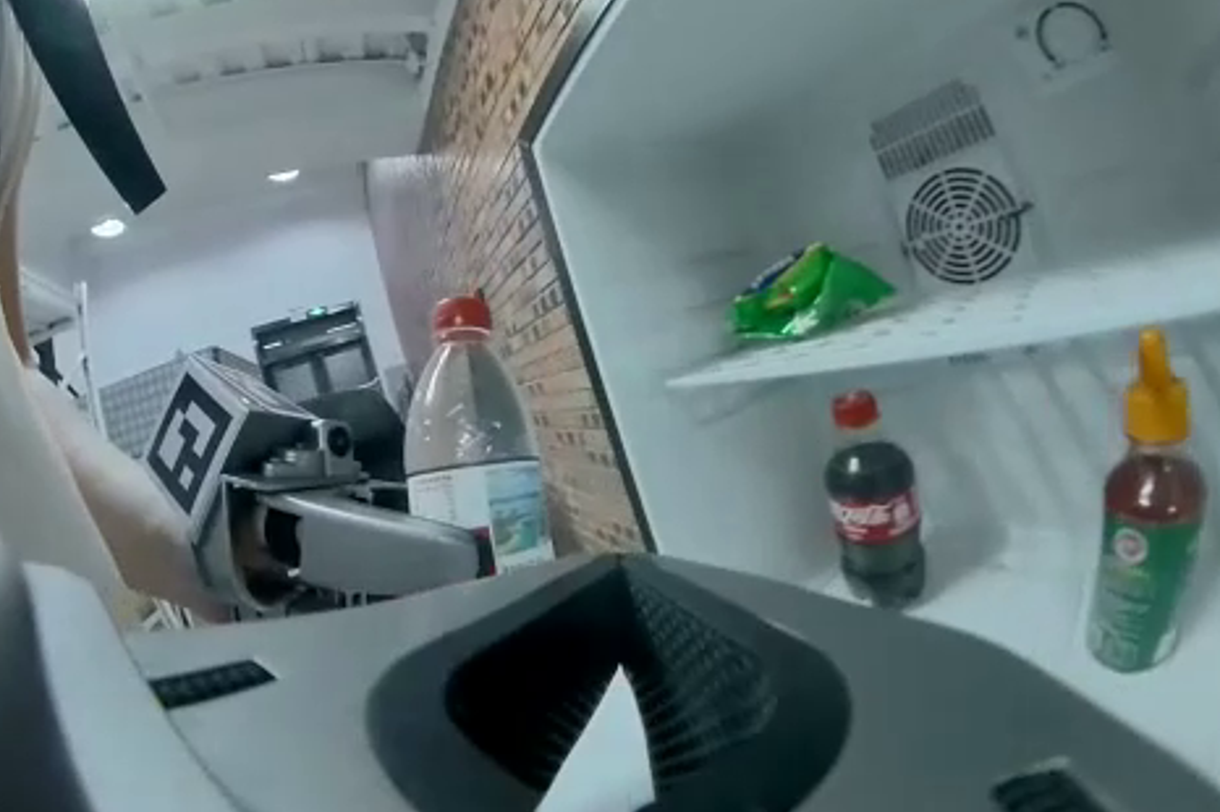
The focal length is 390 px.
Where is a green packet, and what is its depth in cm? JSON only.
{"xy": [812, 292], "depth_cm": 24.4}
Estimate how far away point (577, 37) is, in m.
0.18
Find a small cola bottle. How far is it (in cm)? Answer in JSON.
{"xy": [867, 504], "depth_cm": 21.9}
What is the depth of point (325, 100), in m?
1.48
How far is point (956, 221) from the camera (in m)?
0.22
